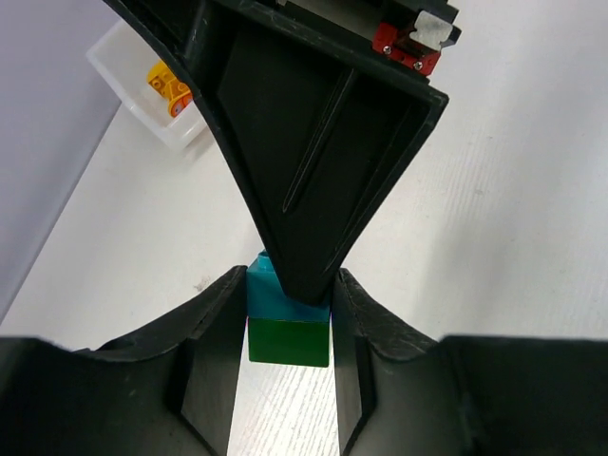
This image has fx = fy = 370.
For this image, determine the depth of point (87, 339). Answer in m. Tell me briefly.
Its depth is about 0.402 metres.
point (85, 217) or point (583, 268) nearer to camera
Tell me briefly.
That's point (583, 268).
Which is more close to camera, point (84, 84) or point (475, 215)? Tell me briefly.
The closer one is point (475, 215).
